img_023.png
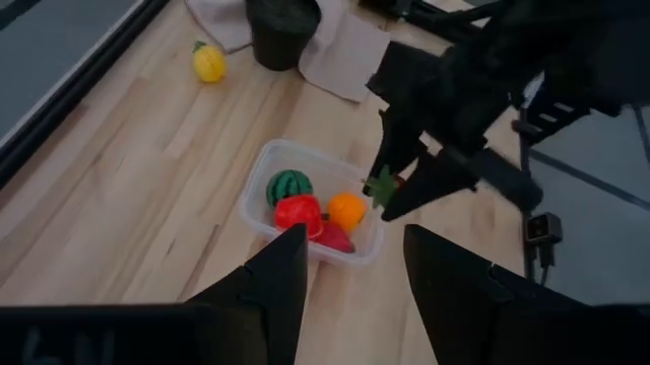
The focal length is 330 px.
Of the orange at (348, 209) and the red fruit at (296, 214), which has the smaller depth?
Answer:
red fruit
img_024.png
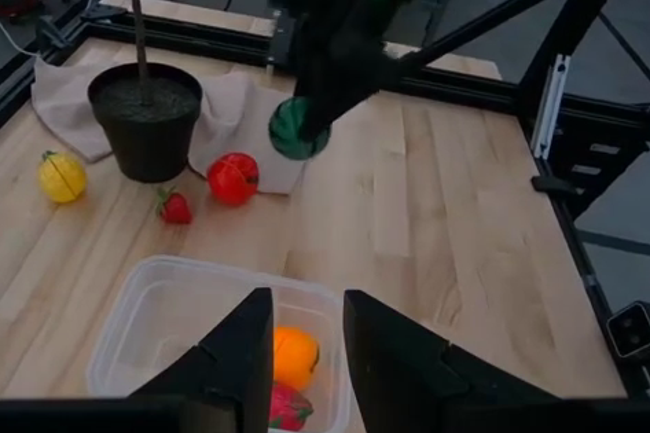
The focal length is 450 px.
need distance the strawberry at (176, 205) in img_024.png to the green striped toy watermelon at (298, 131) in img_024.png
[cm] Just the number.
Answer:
15.4
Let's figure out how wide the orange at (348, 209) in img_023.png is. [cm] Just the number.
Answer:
5.1
